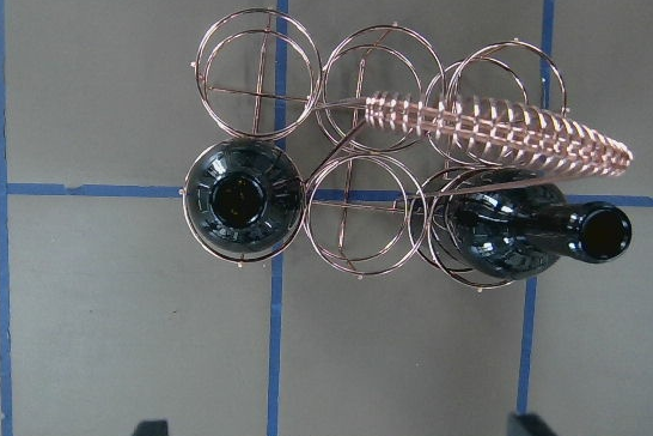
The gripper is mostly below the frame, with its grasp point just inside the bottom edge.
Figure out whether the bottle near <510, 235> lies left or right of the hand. right
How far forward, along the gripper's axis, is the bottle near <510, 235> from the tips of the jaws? 17.1 centimeters
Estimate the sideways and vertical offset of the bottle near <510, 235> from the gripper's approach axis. right: 11.6 centimeters / up: 3.6 centimeters
